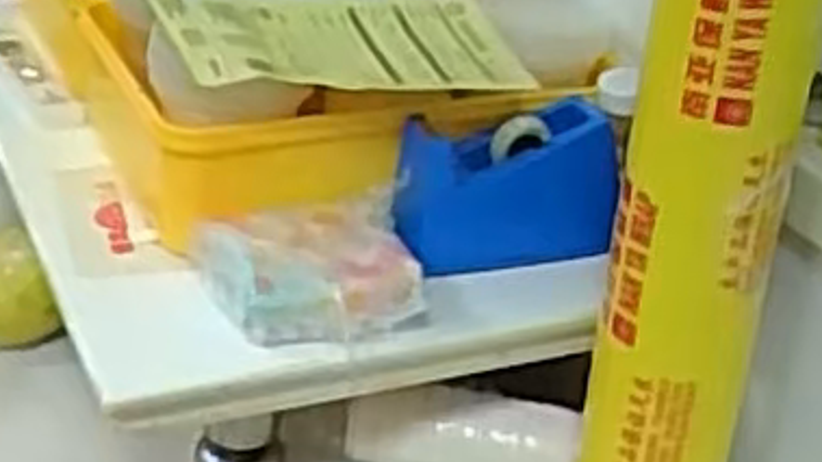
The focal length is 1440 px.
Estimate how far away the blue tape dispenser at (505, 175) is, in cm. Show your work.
Edge pixels: (396, 185), (619, 185)
Actual size ≈ 13.7 cm
Apparent size = 619 - 396 = 223 px
Distance from the camera = focal length × actual size / apparent size = 1440 × 13.7 / 223 = 88.5 cm
